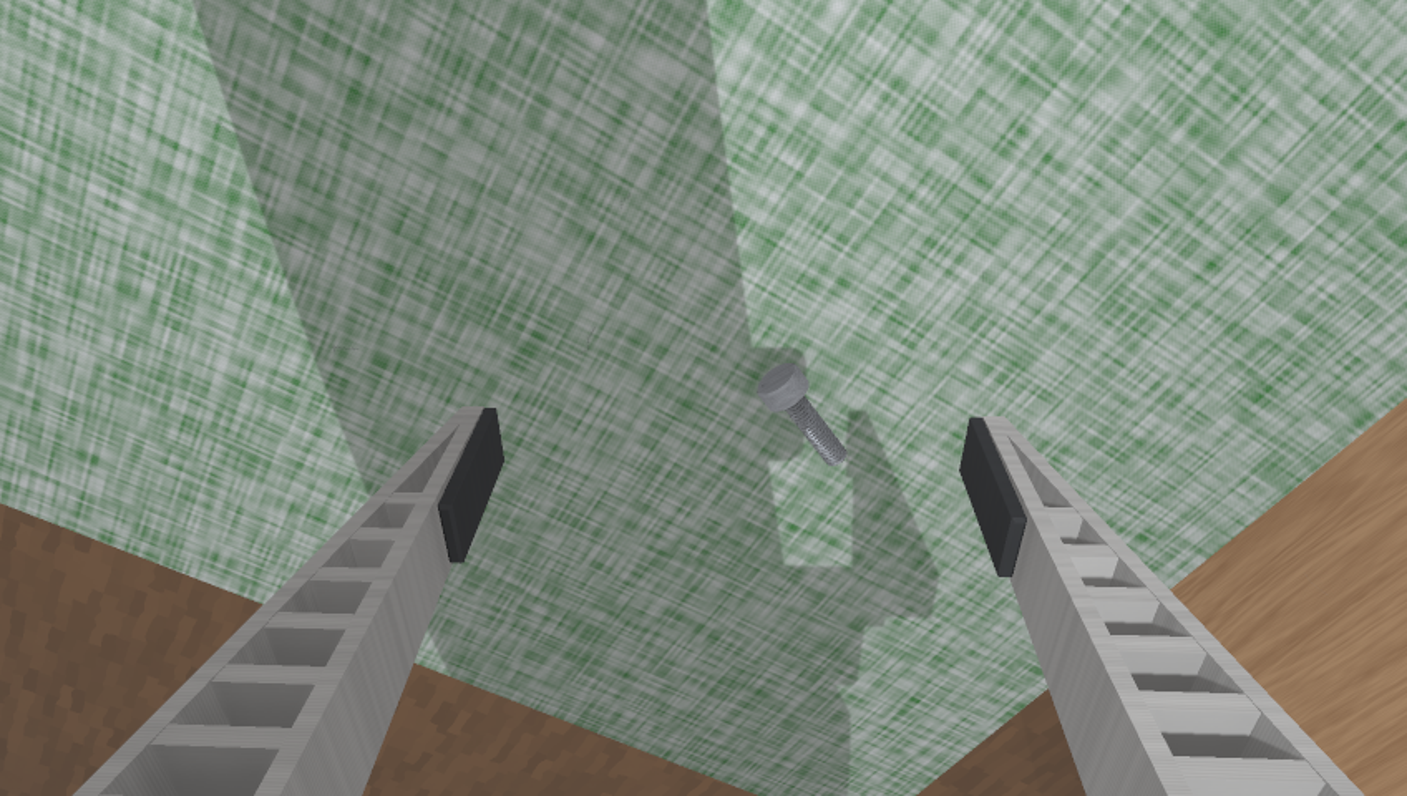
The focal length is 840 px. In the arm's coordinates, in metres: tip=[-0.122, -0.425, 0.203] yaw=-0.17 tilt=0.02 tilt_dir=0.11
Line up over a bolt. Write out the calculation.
Bolt: pixel (790, 397)
Where the gripper would land: (724, 146)
Gap right in the picture ≈ 0.025 m
Gap up in the picture ≈ -0.089 m
Picture right, in the arm's axes = (cos(yaw), sin(yaw)) = (cos(-0.17), sin(-0.17)) = (0.986, -0.169)
Picture up, in the arm's axes = (-sin(yaw), cos(yaw)) = (0.169, 0.986)
Move = gap right × picture right + gap up × picture up = 0.025 × (0.986, -0.169) + (-0.089) × (0.169, 0.986) = (0.010, -0.092) m
Target = tip + move = (-0.122, -0.425) + (0.010, -0.092) = (-0.112, -0.517) m
Distance to move = √(0.010² + (-0.092)²) = 0.093 m
Already lined up (within 0.02 m)? 0.093 ≥ 0.02, so no
